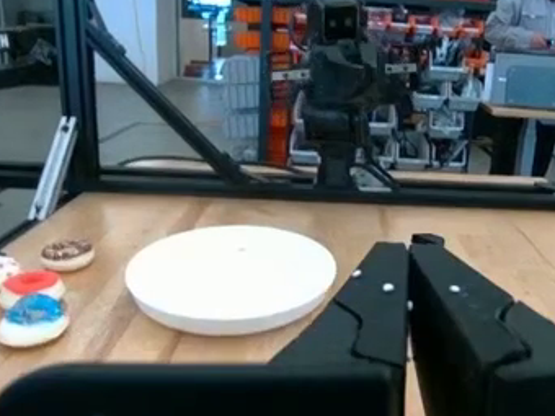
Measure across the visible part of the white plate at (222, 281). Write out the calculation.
Physical span ≈ 18.2 cm
Edge pixels: (126, 280), (333, 280)
Span in pixels = 333 - 126 = 207 px
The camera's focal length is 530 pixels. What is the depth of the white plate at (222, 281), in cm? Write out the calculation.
Depth = focal length * physical span / span in pixels = 530 * 18.2 / 207 = 46.6 cm
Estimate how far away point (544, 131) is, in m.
2.457
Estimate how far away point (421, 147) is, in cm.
232.4
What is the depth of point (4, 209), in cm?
266.2
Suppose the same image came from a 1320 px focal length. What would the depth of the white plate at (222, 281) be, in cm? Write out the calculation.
Depth = focal length * physical span / span in pixels = 1320 * 18.2 / 207 = 116.1 cm
